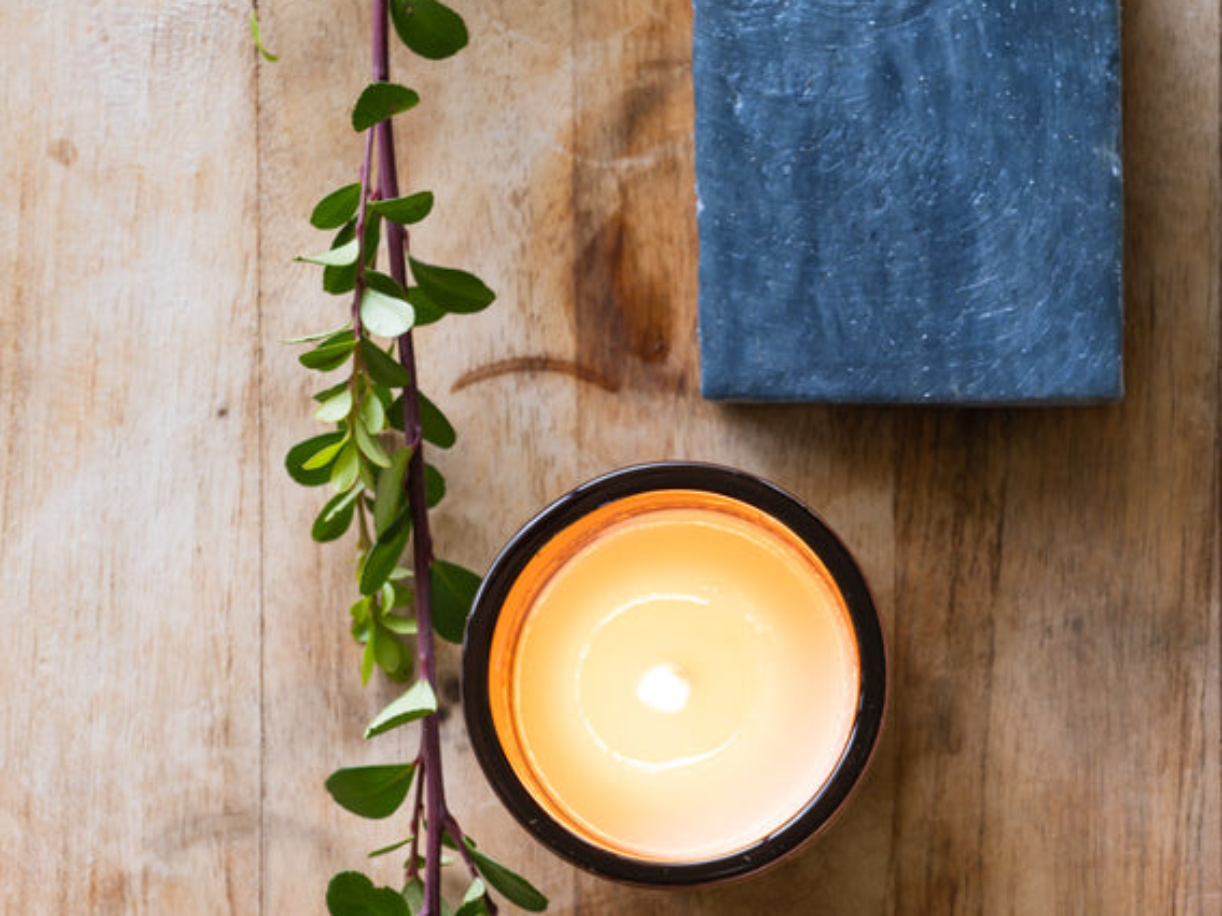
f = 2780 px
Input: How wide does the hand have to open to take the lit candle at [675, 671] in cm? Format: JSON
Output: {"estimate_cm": 7.0}
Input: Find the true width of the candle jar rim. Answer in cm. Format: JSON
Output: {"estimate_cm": 6.9}
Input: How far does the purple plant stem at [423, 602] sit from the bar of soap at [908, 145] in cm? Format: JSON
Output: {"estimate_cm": 11.3}
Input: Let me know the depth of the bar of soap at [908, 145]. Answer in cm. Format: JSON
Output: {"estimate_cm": 47.2}
